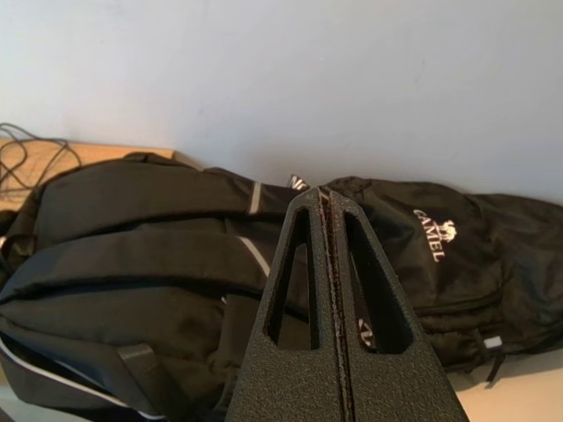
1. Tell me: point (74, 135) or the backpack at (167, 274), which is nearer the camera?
the backpack at (167, 274)
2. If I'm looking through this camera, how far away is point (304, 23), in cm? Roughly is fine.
~62 centimeters
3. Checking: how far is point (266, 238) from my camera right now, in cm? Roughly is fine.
~56 centimeters
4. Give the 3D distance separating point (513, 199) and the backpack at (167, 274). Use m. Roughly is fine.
~0.56 meters
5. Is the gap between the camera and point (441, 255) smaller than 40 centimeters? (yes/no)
no
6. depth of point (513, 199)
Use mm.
~749 millimeters
